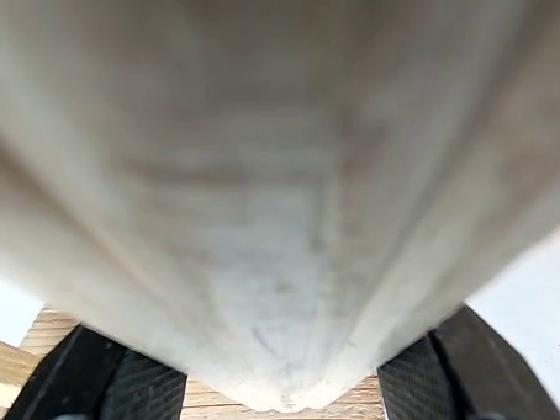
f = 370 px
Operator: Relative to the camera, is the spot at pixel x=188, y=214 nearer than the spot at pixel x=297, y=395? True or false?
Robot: True.
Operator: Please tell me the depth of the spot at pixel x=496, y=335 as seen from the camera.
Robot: I'd estimate 0.062 metres.
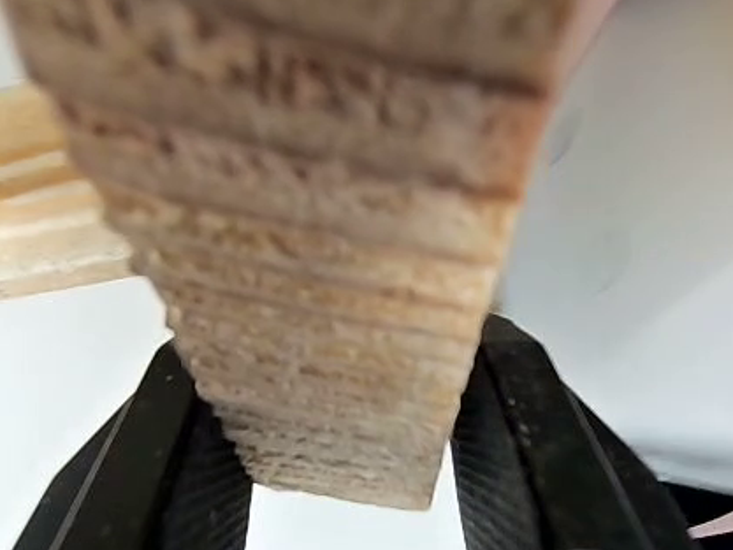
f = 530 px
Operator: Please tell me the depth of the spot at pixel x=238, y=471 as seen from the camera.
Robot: I'd estimate 0.074 metres.
